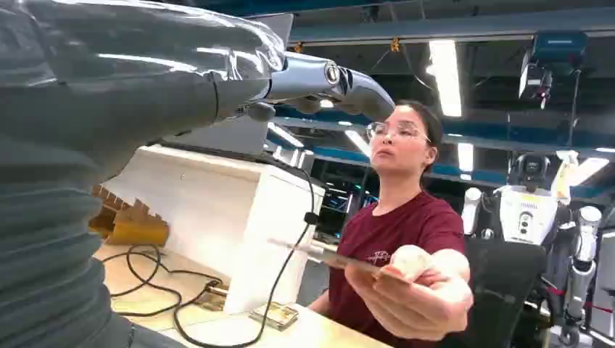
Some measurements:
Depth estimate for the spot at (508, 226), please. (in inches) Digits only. 73.3
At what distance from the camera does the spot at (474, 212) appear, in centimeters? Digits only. 202.2
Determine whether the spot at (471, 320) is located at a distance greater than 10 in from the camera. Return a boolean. True
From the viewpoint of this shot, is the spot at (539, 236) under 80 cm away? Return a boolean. False
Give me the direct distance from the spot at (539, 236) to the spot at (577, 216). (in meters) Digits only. 0.217
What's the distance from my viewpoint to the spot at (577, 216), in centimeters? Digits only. 171.2
